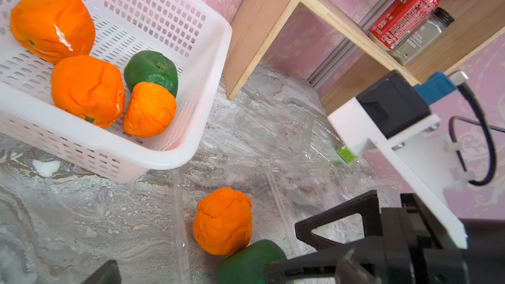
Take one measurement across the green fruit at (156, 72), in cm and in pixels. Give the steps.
Real size ≈ 6.7 cm
Opposite edges: (124, 69), (177, 75)
Size in the image = √((177 − 124)² + (75 − 69)²) = 53 px
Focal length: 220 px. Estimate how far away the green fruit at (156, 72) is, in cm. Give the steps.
Depth = focal length × real size ÷ size in the image = 220 × 6.7 ÷ 53 = 27.8 cm
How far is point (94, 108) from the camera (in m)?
0.212
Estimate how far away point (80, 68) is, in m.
0.214
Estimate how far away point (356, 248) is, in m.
0.123
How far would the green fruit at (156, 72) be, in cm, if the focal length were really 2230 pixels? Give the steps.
Depth = focal length × real size ÷ size in the image = 2230 × 6.7 ÷ 53 = 281.9 cm
